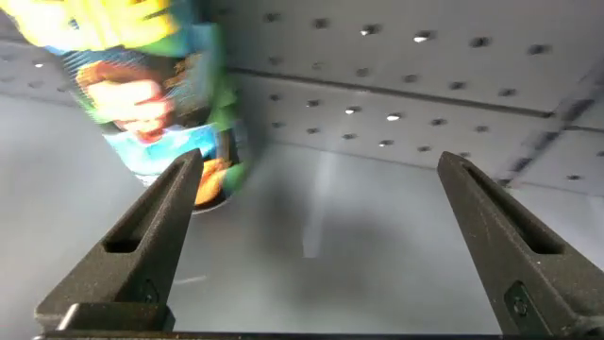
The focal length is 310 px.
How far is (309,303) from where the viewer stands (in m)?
0.173

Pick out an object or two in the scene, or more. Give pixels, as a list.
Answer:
- yellow-lidded chip can [156,94]

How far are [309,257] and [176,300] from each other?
8.1 centimetres

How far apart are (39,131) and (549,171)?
1.248 feet

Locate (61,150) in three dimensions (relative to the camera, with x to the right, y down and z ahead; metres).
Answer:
(-0.188, -0.015, 0.236)

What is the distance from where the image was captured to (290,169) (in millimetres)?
223

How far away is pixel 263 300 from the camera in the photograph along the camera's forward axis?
0.174 m

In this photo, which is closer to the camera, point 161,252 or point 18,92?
point 161,252

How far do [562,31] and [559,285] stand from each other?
116 mm

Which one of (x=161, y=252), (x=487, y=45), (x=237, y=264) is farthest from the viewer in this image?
(x=237, y=264)

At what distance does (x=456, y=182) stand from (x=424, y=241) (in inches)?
3.92

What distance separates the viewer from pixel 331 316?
16.9 centimetres

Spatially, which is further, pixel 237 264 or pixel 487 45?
pixel 237 264

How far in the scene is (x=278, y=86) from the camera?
7.21 inches

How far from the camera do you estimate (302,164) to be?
22.4 centimetres

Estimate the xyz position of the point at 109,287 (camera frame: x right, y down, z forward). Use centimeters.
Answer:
(-4.1, 2.5, 6.4)

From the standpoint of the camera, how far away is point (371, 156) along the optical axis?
22.4cm

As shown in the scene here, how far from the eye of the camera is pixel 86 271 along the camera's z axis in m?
0.067
